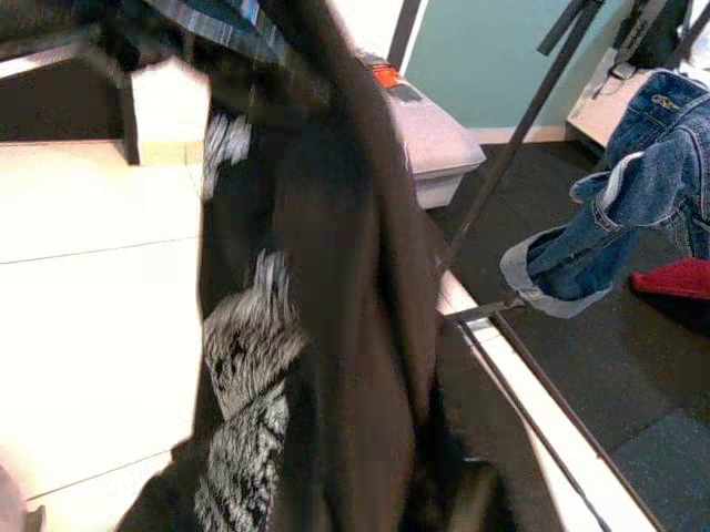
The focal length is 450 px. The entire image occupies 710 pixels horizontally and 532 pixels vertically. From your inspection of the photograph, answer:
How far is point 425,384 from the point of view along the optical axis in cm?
7.2

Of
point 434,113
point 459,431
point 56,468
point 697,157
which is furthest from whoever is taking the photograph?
point 434,113

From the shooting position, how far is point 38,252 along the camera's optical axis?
3.344 feet

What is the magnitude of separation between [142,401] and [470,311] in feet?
2.311

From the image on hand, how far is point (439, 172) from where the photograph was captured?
1103 mm

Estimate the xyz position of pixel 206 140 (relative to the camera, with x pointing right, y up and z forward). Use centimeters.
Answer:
(-5.6, 4.6, 17.2)

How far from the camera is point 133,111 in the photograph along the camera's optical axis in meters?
1.221

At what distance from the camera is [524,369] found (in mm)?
1103

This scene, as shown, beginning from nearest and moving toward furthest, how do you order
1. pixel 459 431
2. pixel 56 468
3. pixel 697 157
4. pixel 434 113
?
pixel 459 431
pixel 697 157
pixel 56 468
pixel 434 113

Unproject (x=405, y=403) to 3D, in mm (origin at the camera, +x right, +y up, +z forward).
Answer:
(8, -24, 73)

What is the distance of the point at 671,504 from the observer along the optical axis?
3.040 ft

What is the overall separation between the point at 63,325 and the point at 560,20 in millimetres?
1028

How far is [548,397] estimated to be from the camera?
105.9 centimetres

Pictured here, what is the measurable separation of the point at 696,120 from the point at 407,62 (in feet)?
3.799

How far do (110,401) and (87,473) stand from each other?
12.8cm

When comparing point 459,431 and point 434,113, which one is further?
point 434,113

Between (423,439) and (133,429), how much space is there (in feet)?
2.981

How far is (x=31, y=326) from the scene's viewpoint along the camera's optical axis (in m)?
0.907

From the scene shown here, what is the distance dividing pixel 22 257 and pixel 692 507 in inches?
60.71

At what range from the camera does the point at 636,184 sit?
0.408 metres

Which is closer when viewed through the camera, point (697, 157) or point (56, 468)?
point (697, 157)

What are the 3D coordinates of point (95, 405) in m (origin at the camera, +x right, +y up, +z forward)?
(-0.483, -0.273, 0.837)

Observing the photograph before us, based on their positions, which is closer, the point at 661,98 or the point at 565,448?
the point at 661,98
